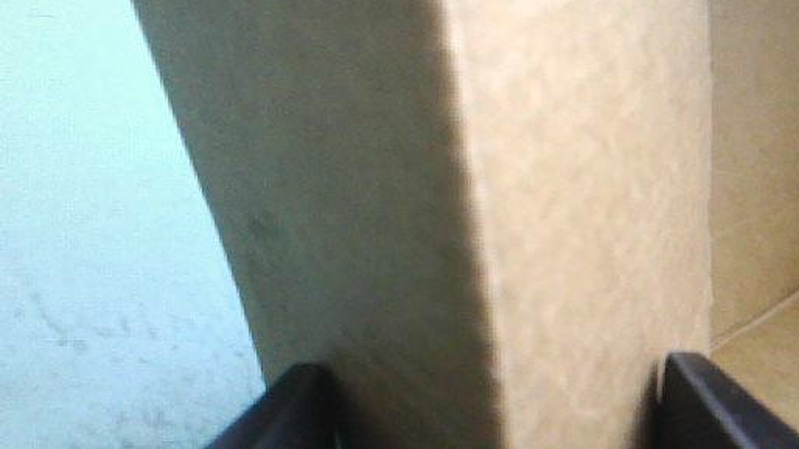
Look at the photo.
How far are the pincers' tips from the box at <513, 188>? approx 0.056 m
